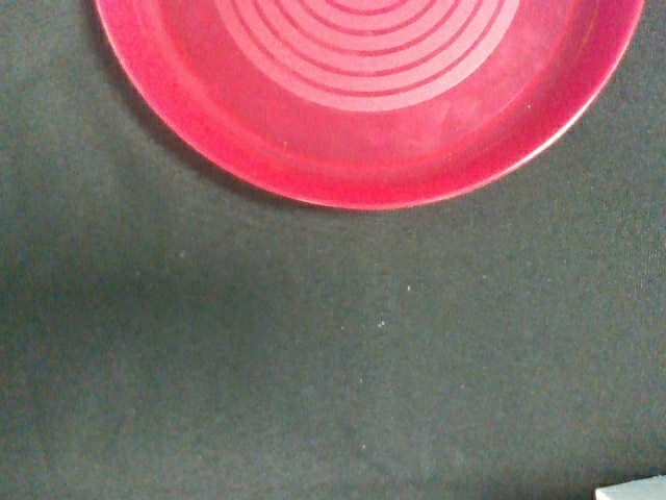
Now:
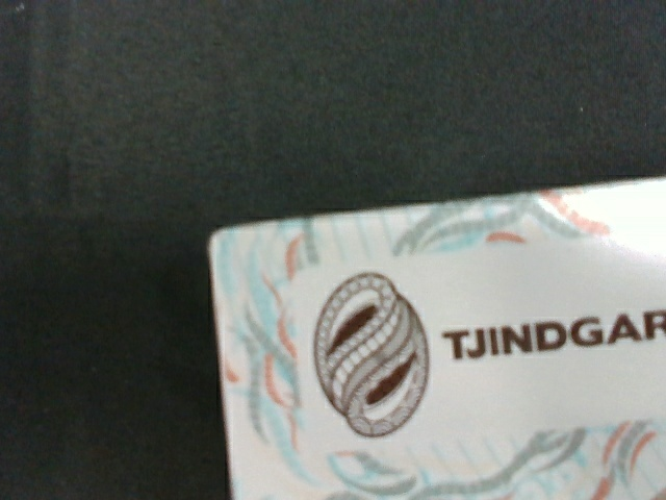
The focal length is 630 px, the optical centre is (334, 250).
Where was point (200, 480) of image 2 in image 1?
out of view
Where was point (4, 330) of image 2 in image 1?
out of view
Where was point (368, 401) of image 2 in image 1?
out of view
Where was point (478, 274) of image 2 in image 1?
out of view
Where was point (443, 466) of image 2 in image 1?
out of view
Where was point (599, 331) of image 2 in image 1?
out of view
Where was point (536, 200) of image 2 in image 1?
out of view
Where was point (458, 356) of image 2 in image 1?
out of view
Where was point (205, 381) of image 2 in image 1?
out of view
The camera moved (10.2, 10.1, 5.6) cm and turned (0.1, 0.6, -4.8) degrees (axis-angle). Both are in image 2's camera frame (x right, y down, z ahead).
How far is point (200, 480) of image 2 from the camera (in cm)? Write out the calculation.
Match in image 1: out of view, so can't triangulate
Estimated depth ≈ 17.5 cm
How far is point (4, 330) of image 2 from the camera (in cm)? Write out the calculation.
Match in image 1: out of view, so can't triangulate
Estimated depth ≈ 17.5 cm
